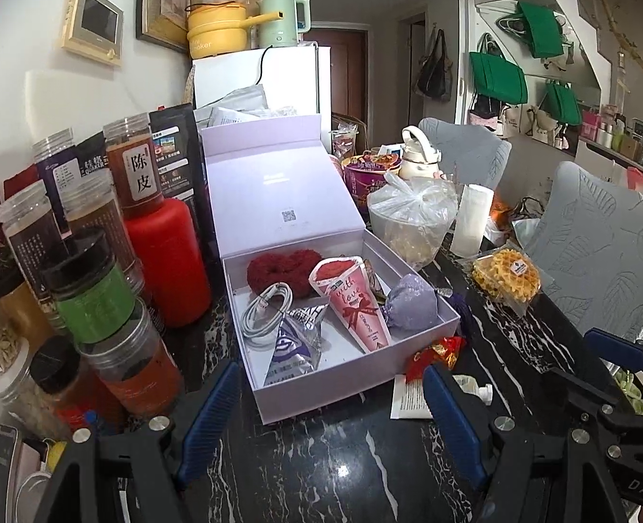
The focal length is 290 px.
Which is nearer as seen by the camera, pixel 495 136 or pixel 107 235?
pixel 107 235

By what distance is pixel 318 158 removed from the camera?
51.3 cm

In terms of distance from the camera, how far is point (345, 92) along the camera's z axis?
3.491m

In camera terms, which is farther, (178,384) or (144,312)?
(178,384)

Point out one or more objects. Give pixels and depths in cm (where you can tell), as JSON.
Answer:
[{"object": "red bottle", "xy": [166, 258], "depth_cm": 30.5}, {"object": "bagged container", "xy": [411, 220], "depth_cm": 40.7}, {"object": "paper roll", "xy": [473, 220], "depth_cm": 44.4}, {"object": "purple sachet", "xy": [414, 301], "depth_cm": 31.1}, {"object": "white cable", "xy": [266, 313]}, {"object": "pink cone wrapper", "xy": [359, 306], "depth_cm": 33.2}]

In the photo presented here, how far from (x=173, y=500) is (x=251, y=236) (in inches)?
15.09

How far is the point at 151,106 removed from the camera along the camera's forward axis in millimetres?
663

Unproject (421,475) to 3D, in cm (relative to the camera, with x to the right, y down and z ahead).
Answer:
(8.7, 18.4, 19.3)

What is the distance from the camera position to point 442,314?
1.014 ft

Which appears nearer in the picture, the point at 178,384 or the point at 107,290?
the point at 107,290

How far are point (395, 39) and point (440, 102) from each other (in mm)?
1429

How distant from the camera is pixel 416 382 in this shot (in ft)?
0.881

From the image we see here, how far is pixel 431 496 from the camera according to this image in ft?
0.575

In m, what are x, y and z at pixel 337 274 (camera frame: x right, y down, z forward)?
(0.020, 0.016, 0.362)

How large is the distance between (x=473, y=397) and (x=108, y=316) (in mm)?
246

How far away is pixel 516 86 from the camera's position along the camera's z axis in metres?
1.387

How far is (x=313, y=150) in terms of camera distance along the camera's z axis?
523mm

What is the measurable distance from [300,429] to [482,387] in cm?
18.5
